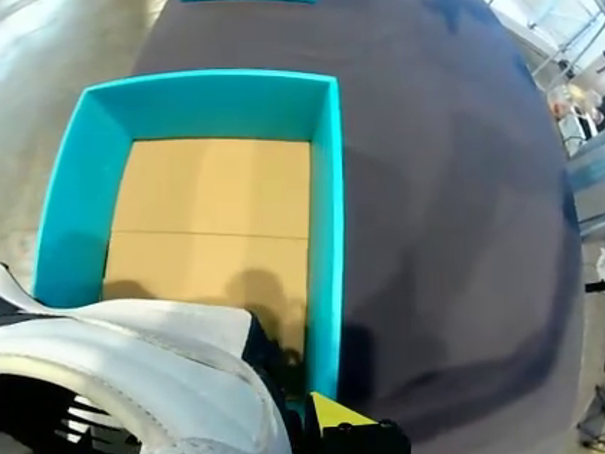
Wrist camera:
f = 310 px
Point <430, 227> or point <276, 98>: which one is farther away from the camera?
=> point <430, 227>
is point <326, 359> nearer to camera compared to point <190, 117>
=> yes
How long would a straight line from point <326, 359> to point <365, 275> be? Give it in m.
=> 0.18 metres
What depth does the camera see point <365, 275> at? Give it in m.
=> 0.40 metres
